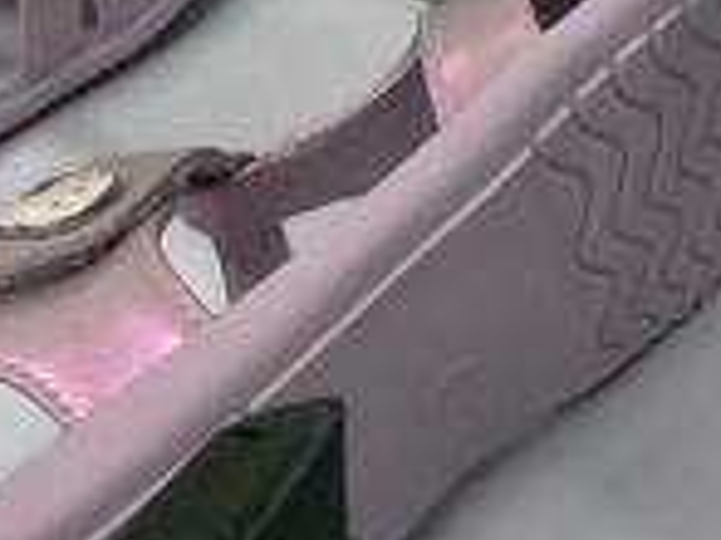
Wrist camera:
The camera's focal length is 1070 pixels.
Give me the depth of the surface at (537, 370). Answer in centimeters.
Approx. 16.2 cm
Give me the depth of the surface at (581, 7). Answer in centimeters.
Approx. 14.3 cm
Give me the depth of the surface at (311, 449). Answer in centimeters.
Approx. 9.0 cm
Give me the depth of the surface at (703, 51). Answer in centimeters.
Approx. 15.1 cm
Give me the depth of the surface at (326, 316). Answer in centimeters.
Approx. 13.4 cm
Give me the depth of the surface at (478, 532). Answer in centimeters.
Approx. 17.0 cm
